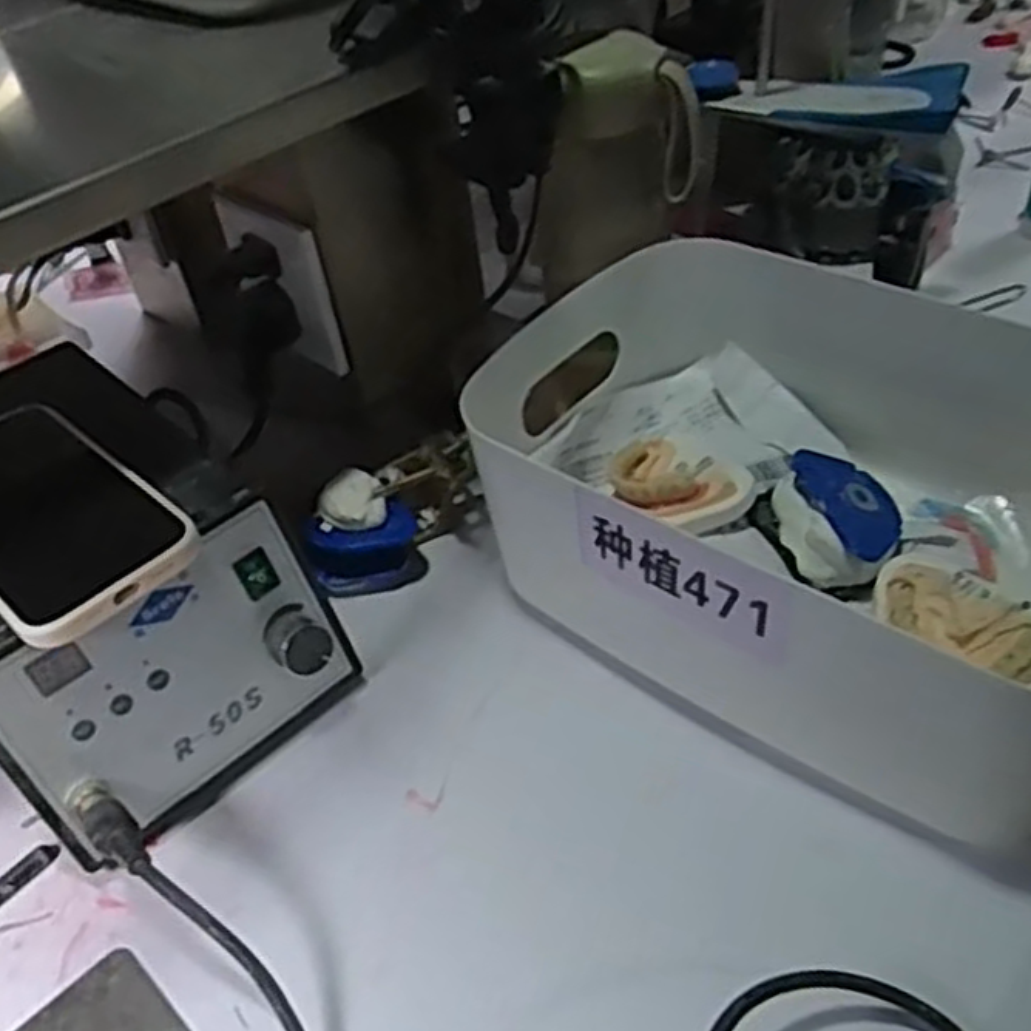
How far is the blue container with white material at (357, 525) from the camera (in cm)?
53.0
